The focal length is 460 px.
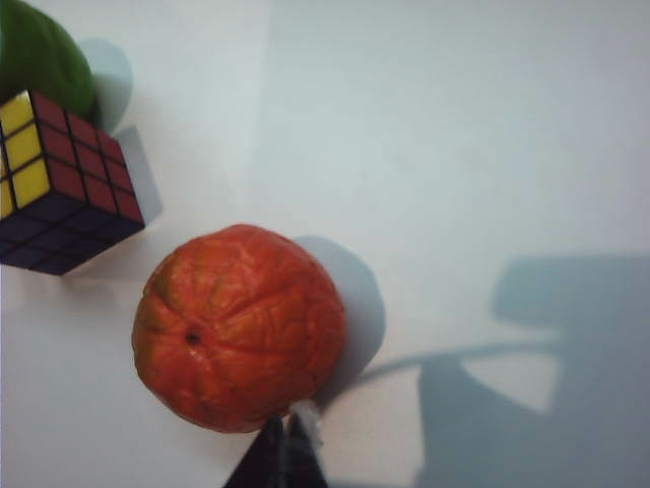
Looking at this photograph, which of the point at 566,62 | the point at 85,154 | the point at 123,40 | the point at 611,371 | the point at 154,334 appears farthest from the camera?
the point at 123,40

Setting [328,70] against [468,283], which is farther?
[328,70]

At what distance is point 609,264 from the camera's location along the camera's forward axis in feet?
0.58

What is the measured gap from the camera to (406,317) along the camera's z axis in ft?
0.64

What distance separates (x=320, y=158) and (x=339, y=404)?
113mm

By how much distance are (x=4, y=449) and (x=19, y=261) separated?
9.8 cm

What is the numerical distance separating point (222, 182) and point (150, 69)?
0.301 feet

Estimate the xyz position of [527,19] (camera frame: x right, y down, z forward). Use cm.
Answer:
(9.0, -10.1, 21.1)

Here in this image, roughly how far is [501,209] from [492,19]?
0.305 feet

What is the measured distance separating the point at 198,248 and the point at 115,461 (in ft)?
0.43

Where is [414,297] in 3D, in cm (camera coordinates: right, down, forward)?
(3.5, 2.3, 19.5)

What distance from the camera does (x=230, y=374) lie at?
13.9 centimetres

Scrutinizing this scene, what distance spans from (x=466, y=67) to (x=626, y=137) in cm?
7.3

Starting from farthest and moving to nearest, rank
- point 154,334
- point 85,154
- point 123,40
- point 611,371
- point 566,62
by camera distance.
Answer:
point 123,40, point 85,154, point 566,62, point 611,371, point 154,334

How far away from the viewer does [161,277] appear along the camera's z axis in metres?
0.15

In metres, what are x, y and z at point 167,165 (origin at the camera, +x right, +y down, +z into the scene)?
(-0.088, -0.042, 0.249)

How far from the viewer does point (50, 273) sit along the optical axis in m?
0.24

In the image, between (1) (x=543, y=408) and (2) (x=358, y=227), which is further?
(2) (x=358, y=227)

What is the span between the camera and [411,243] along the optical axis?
0.659ft

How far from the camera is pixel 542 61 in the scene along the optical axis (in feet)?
0.67

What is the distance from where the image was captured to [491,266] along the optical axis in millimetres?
189

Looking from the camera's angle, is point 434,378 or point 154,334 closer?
point 154,334

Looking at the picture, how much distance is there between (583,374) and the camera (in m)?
0.17
